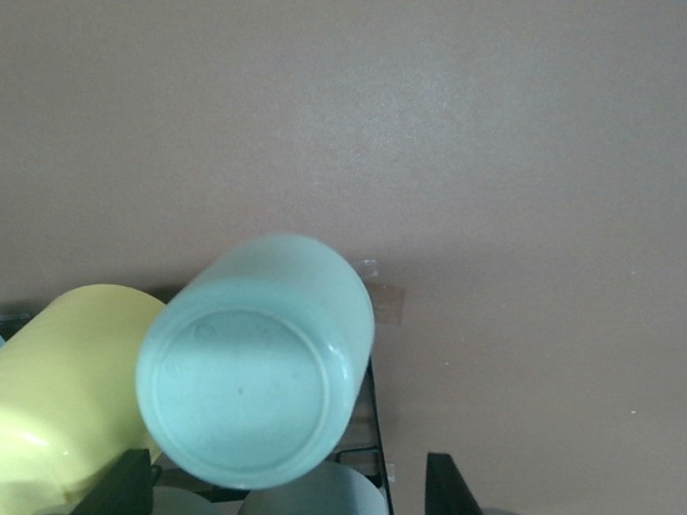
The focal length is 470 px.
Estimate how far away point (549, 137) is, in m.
0.26
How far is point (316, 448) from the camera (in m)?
0.12
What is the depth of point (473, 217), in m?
0.27
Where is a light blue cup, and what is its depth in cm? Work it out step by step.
Location: (252, 360)
Edge pixels: (163, 311), (351, 406)
Size in the image = √((351 − 163)² + (406 − 311)²) = 211 px
Actual size ≈ 5.4 cm
Distance = focal length × actual size ÷ size in the image = 470 × 5.4 ÷ 211 = 12.0 cm
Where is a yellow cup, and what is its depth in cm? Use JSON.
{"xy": [34, 427], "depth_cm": 11.9}
